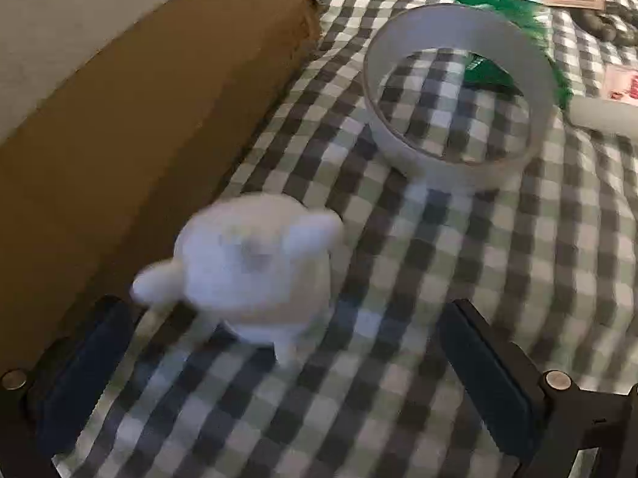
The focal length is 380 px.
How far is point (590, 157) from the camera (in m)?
0.13
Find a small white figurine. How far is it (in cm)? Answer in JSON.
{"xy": [250, 261], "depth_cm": 8.9}
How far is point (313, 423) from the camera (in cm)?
10.3
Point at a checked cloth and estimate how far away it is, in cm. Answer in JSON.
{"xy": [209, 457], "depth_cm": 10.0}
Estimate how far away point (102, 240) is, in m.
0.11
